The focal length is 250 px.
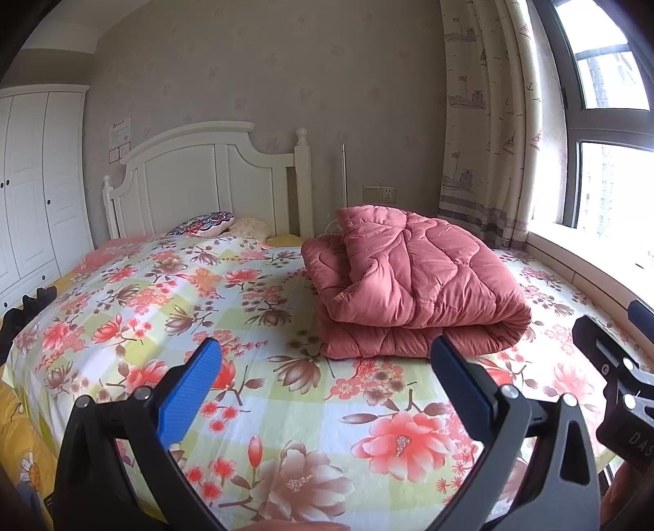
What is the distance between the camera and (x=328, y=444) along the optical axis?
181mm

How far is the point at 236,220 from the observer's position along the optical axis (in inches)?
48.09

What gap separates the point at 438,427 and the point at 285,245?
103.8 centimetres

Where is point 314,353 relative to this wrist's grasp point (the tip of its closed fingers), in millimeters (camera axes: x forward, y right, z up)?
(164, -14, -66)

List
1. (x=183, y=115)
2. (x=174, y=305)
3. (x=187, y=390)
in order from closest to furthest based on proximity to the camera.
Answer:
(x=187, y=390) → (x=174, y=305) → (x=183, y=115)

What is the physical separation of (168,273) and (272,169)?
926 mm

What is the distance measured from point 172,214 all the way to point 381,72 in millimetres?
1428

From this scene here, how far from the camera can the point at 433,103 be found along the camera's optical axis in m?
1.022

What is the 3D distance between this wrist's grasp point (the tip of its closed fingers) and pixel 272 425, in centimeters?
13.8

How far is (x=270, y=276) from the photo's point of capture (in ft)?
1.642

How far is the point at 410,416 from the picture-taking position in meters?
0.201

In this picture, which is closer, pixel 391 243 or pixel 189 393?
pixel 189 393

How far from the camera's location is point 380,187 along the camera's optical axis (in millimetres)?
1231

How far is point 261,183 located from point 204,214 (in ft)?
1.256

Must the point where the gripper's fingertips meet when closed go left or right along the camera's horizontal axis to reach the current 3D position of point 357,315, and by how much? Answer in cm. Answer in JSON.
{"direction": "right", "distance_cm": 2.9}

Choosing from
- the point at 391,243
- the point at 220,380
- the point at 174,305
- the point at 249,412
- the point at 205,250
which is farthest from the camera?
the point at 205,250

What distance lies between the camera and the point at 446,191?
96.6 cm

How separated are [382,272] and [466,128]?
3.231 feet

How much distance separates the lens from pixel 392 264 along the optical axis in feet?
0.856

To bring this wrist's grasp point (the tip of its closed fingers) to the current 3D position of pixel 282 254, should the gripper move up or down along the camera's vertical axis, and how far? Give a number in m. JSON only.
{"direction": "up", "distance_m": 0.072}

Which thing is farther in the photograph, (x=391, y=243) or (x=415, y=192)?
(x=415, y=192)

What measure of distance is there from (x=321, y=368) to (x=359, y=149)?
1.160m

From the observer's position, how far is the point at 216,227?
1.026m

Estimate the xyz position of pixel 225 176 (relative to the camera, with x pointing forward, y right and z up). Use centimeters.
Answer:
(121.3, -53.3, 50.0)

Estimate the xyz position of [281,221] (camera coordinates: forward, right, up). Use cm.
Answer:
(129.6, -22.9, 25.0)

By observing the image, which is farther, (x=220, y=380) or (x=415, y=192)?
(x=415, y=192)

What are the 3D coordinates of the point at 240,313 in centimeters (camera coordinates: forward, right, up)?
(37.7, -13.3, -6.9)
